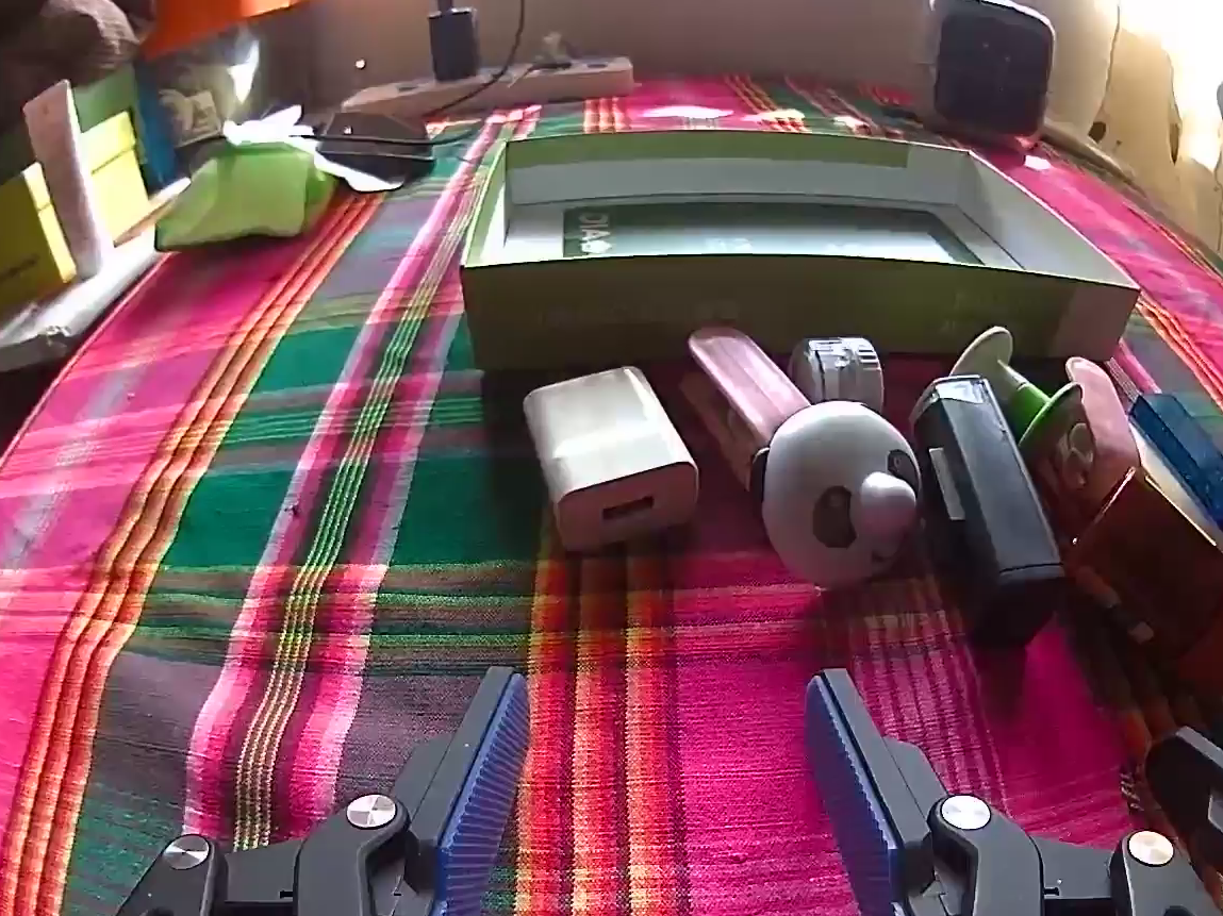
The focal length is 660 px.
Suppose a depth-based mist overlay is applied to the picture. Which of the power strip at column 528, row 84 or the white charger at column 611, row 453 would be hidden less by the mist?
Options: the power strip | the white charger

the white charger

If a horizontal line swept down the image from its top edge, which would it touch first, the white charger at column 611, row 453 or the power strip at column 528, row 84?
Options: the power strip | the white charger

the power strip

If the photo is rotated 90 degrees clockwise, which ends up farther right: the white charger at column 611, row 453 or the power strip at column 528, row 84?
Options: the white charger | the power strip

the power strip

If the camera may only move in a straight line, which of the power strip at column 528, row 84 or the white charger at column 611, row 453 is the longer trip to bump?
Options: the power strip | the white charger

the power strip

